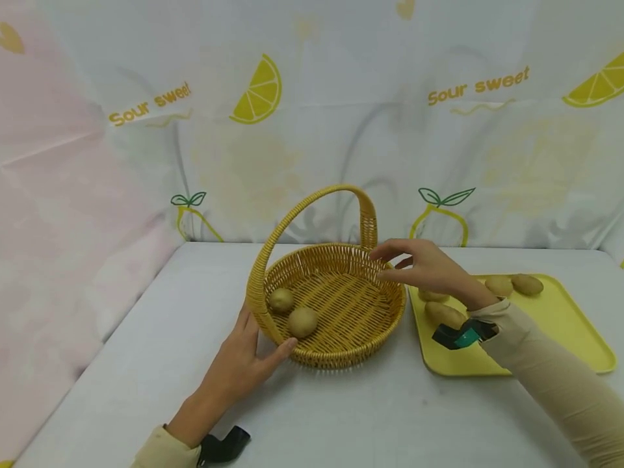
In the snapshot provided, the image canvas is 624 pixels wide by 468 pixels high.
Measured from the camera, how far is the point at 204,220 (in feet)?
2.40

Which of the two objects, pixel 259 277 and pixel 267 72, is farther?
pixel 267 72

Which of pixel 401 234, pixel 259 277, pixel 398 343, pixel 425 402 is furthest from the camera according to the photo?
pixel 401 234

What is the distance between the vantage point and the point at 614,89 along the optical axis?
16.58 inches

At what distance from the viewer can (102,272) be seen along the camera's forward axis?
1.925 ft

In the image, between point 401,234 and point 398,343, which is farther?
point 401,234

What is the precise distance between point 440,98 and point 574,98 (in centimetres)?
21.7

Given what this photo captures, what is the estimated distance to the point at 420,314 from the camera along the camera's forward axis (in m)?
0.52

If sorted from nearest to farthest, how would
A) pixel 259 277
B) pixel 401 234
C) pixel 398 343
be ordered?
pixel 259 277
pixel 398 343
pixel 401 234

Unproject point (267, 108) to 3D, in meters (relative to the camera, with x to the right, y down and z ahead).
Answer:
(-0.073, -0.237, 0.534)

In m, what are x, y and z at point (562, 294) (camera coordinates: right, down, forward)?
(0.454, 0.124, 0.500)

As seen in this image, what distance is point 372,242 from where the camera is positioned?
539 millimetres

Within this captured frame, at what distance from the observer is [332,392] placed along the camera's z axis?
44.8 centimetres

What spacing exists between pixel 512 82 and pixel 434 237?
1.133 feet

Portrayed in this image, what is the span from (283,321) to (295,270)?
11.1 centimetres

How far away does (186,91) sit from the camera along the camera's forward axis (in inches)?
22.23

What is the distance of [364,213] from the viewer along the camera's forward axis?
0.50 meters

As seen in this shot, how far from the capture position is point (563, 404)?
286 mm

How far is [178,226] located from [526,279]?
747 mm

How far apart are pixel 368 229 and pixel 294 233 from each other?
9.40 inches

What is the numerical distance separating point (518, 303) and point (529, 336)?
0.808 feet

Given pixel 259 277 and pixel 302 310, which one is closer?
pixel 259 277

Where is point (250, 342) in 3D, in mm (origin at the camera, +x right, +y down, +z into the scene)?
(-82, 164, 431)
